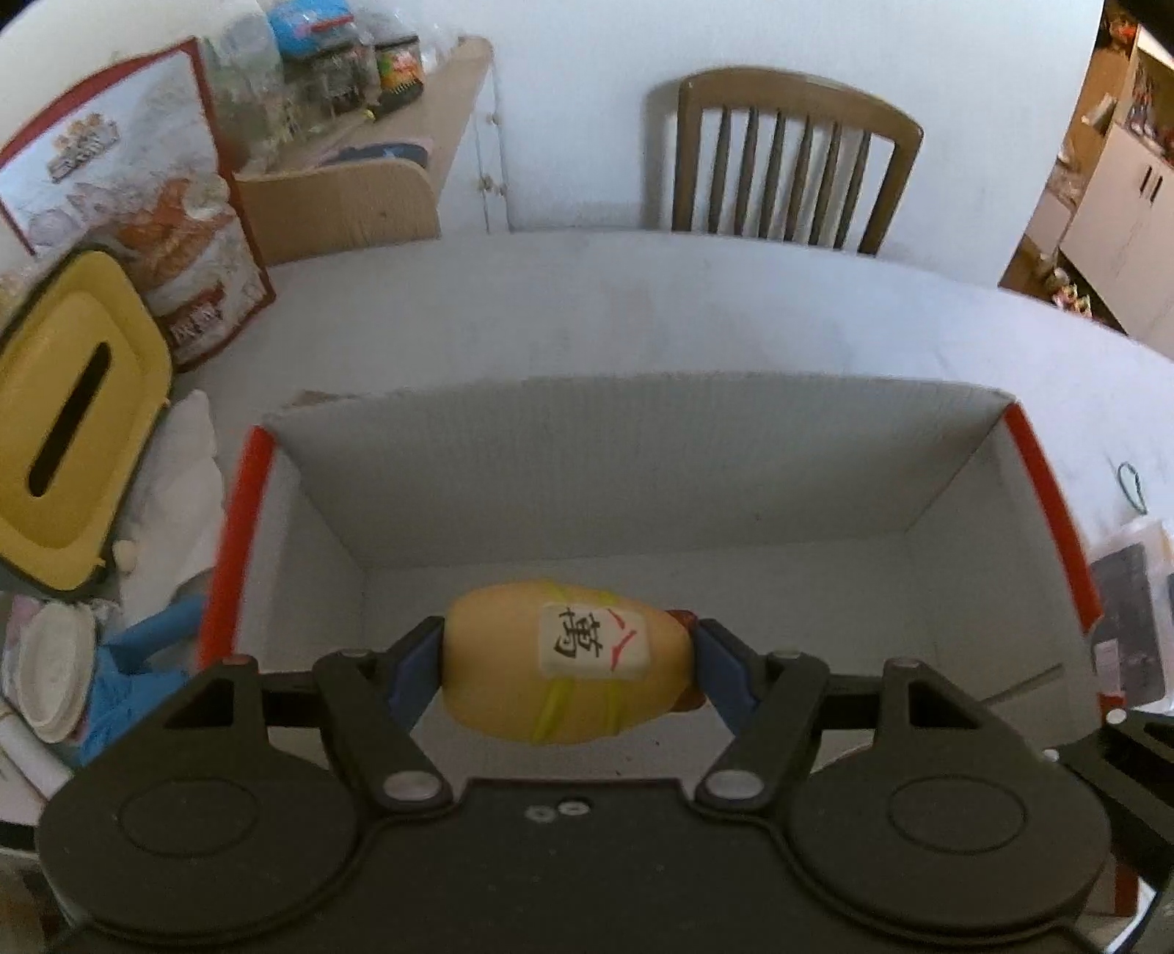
Between the yellow plush at <544, 660> and the white cardboard box at <853, 521>, the one closer to the camera is the yellow plush.
From the image, the width of the yellow plush at <544, 660> is estimated at 40 mm.
The physical length of the yellow plush at <544, 660> comes to roughly 63 mm.
